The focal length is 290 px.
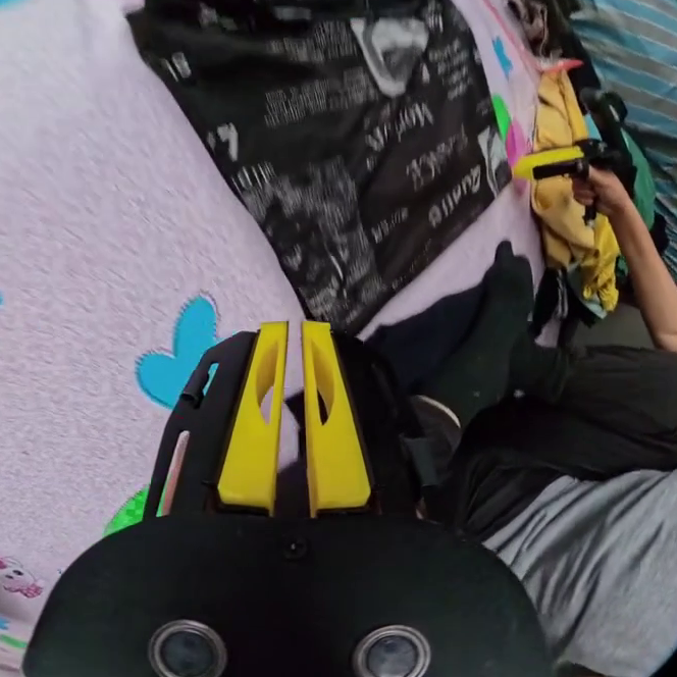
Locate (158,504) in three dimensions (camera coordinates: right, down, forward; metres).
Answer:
(-0.043, 0.042, 0.056)

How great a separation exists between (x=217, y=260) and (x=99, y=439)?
0.659 feet

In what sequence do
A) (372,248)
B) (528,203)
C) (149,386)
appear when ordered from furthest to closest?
(528,203) > (372,248) > (149,386)

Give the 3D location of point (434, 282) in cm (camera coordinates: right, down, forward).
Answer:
(13.5, -7.5, 38.9)

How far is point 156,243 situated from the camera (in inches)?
7.14

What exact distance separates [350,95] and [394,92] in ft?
0.212

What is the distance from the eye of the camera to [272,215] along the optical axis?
210mm

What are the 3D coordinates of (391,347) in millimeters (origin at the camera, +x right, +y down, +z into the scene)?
(64, 10, 353)

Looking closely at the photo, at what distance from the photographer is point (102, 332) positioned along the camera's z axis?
17.5 cm

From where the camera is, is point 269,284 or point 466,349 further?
point 466,349

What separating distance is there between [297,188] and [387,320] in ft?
0.637

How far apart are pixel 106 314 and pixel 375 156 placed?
0.906 ft

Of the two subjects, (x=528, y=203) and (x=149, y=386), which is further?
(x=528, y=203)

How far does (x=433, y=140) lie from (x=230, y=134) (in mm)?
240

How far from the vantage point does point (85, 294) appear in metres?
0.158

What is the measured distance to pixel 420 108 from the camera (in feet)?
0.856

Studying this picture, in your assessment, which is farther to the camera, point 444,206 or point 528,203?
point 528,203

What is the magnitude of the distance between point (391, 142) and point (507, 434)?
469 millimetres

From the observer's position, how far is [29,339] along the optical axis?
0.137m

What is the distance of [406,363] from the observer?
0.369 m

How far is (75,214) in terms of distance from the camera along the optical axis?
5.36 inches

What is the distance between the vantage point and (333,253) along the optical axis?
0.832ft

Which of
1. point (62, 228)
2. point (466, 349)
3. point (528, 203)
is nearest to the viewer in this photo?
point (62, 228)
